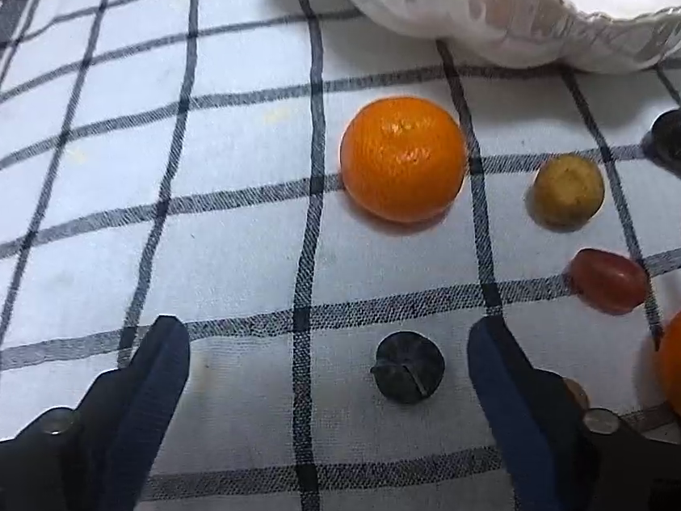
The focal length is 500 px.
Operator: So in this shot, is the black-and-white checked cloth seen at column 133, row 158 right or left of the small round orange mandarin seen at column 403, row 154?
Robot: left
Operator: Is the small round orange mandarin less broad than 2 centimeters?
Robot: No
